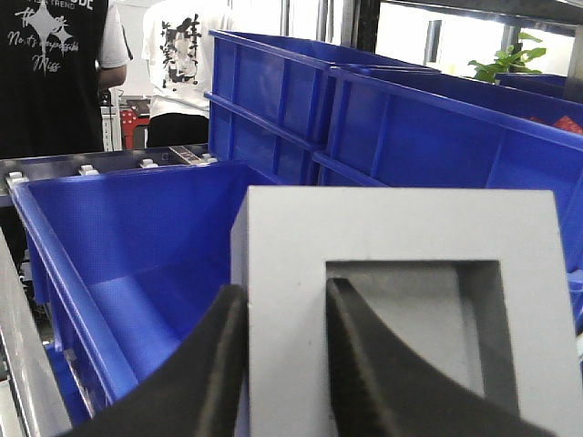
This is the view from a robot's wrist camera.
* **the spot at <23, 116> depth:** 1.275m
* **3D dist the spot at <315, 151> to the blue bin near <55, 264>:** 0.536m
* **estimated depth of the spot at <254, 403>:** 0.109m
* **the blue bin near <55, 264> depth value:** 0.423m
* **sensor-to-spot at <467, 384> distance:** 0.132m
* **the spot at <23, 116> to the spot at <467, 384> dist:** 1.409m
* **distance from the spot at <107, 392> to the spot at <60, 209>:** 0.344m
